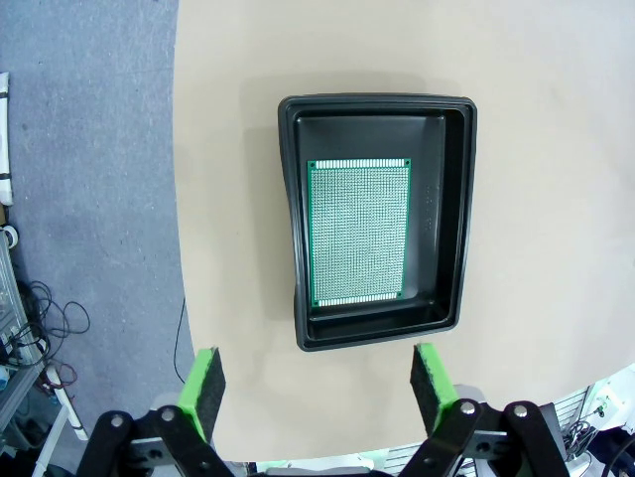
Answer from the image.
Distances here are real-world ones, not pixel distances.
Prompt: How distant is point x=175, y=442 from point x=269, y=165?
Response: 0.201 m

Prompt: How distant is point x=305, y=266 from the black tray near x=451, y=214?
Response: 0.120 m

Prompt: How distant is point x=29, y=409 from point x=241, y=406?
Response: 1.899 m

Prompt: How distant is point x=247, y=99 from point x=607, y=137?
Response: 0.375 m

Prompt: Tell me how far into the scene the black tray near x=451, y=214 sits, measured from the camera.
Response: 0.263 m

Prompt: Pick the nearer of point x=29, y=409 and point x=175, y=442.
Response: point x=175, y=442

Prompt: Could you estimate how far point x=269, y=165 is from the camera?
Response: 0.252 m

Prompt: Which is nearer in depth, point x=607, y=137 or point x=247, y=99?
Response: point x=247, y=99

